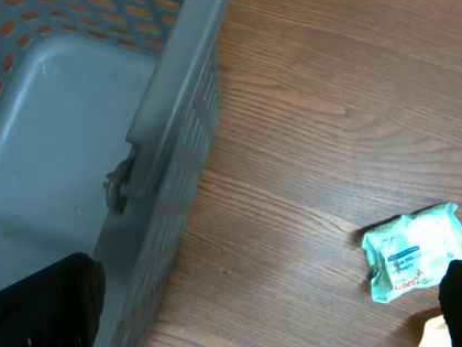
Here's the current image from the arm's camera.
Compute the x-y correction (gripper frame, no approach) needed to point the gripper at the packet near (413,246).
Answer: right 14.9 cm, down 17.8 cm
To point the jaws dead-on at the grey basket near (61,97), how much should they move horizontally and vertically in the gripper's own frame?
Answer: left 23.1 cm, down 5.0 cm
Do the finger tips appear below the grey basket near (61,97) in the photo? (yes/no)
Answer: yes
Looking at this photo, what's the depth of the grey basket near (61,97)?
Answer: about 39.6 cm
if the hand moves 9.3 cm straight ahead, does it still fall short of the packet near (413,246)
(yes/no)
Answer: yes
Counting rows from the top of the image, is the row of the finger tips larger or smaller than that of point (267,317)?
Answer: smaller
